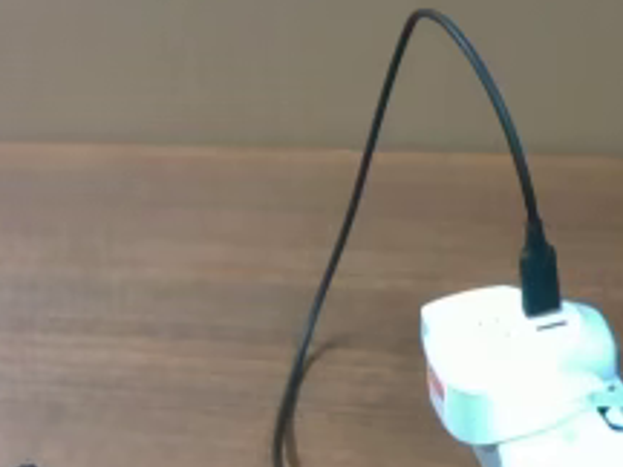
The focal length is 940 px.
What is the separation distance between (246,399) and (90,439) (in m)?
0.064

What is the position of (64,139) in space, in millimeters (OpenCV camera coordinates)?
(-176, -70, 738)

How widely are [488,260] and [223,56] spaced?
0.261 metres

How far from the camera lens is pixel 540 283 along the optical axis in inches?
13.84

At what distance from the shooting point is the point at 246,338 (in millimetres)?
470

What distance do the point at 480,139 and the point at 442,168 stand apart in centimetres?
4.2

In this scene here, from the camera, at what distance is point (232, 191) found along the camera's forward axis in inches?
24.49

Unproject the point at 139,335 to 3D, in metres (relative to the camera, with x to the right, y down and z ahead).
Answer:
(-0.080, 0.049, 0.485)

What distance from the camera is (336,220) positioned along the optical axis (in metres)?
0.571

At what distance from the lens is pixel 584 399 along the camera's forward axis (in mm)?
341

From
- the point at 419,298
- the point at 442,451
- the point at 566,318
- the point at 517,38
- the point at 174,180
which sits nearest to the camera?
the point at 566,318

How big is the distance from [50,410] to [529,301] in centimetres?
21.8

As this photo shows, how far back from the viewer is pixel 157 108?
0.702 meters

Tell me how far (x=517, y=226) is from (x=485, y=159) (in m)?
0.099

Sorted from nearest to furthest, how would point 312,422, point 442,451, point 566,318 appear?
point 566,318 → point 442,451 → point 312,422

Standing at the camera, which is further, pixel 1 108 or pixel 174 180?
pixel 1 108

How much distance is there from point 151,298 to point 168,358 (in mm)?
59

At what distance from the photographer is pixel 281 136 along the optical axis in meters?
0.683

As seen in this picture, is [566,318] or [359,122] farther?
[359,122]

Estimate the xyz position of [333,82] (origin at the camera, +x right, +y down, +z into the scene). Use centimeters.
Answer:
(1.7, -10.4, 65.0)

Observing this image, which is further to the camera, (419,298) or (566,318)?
(419,298)

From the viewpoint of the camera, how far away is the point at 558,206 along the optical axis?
553 mm

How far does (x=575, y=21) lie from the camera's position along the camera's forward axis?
0.578 metres
